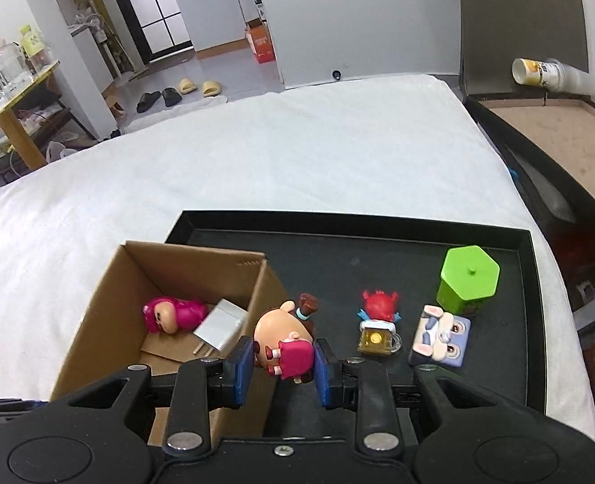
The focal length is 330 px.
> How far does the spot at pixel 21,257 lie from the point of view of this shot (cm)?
51.6
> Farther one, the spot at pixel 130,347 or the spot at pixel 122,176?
spot at pixel 122,176
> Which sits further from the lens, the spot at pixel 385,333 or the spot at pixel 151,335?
spot at pixel 151,335
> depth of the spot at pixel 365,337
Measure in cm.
28.4
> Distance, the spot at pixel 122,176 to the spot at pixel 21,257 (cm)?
28.2
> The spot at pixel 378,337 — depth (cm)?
28.0
